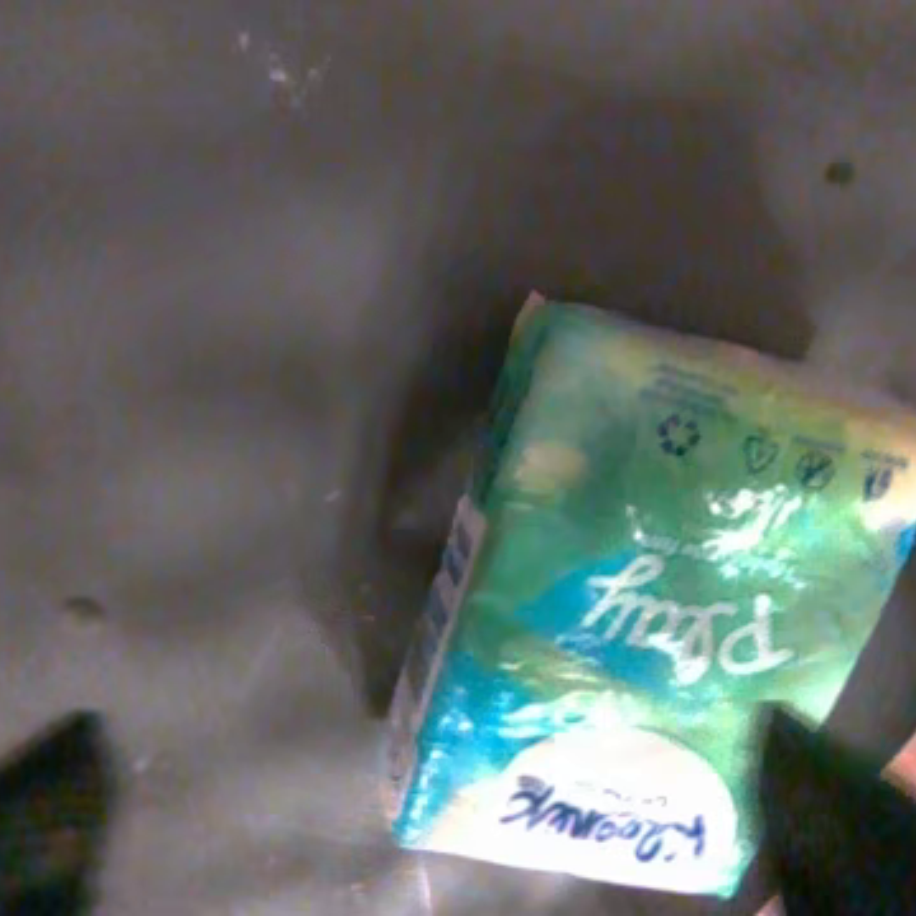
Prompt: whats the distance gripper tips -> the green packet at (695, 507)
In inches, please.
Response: 1.6in

